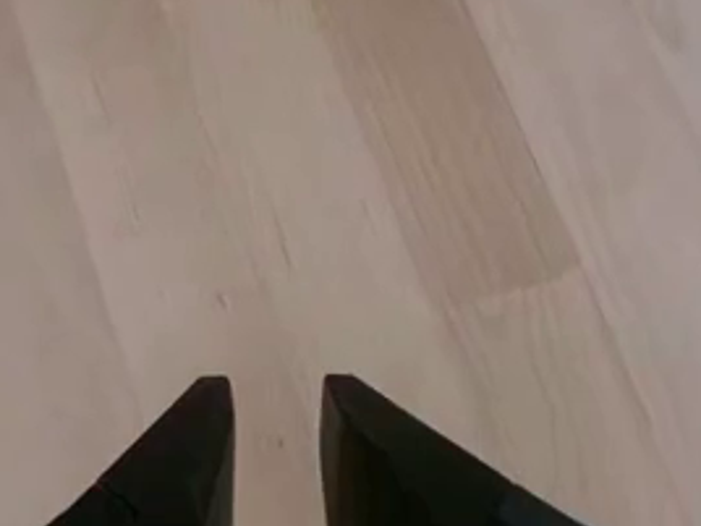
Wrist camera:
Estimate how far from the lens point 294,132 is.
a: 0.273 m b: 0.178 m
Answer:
a
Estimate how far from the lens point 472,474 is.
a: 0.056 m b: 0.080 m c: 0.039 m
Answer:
b
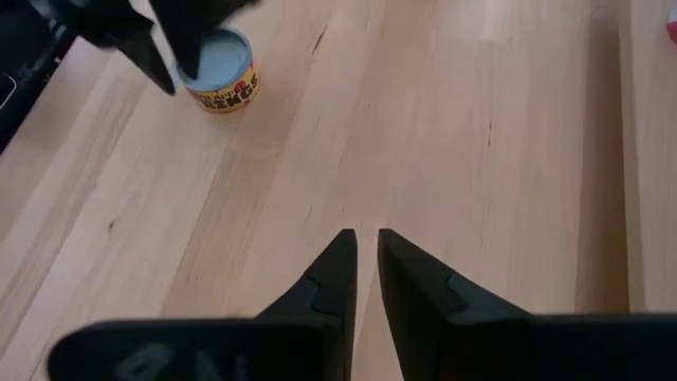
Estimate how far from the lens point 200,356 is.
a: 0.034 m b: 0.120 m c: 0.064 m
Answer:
a
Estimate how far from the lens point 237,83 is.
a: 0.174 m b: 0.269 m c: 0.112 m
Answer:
b
